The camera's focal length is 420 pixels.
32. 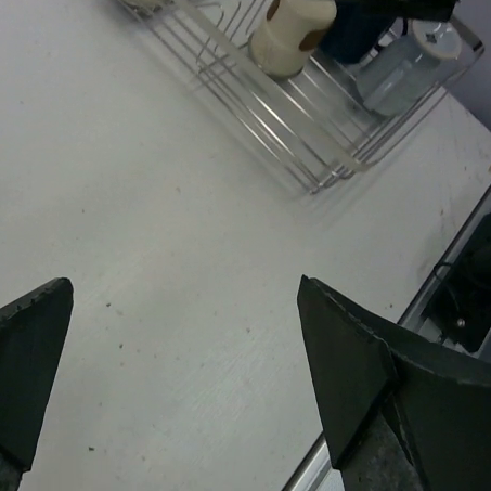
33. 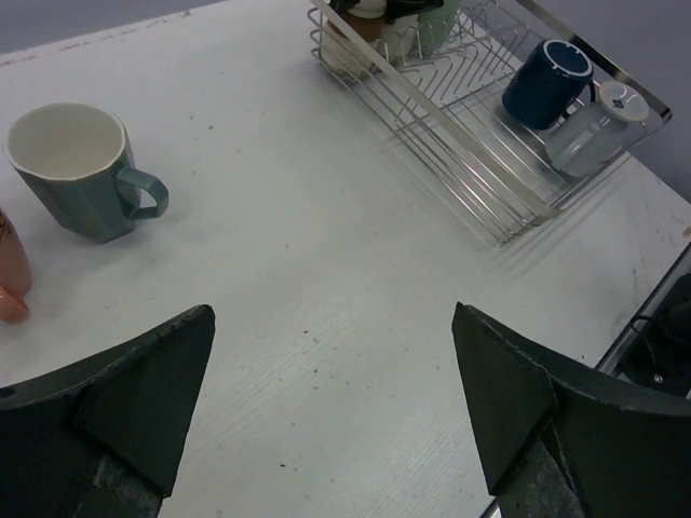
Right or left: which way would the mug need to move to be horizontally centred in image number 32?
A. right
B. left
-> B. left
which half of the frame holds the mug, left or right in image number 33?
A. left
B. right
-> A. left
